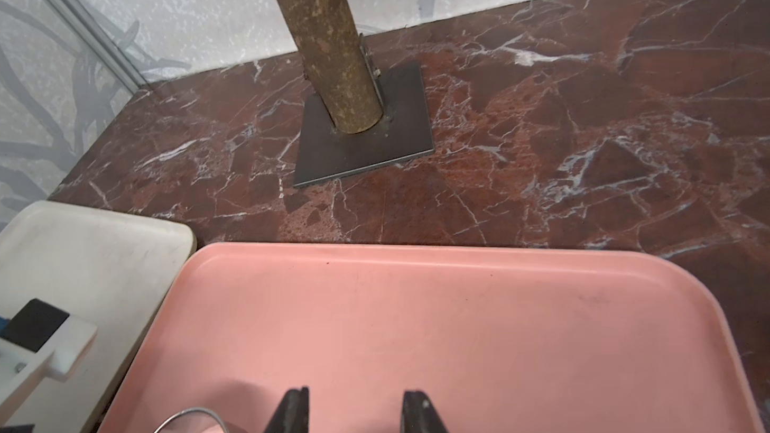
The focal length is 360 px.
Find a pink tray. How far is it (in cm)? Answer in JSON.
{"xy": [571, 355], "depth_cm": 19.9}
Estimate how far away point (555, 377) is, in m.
0.196
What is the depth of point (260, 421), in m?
0.237
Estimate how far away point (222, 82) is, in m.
0.565
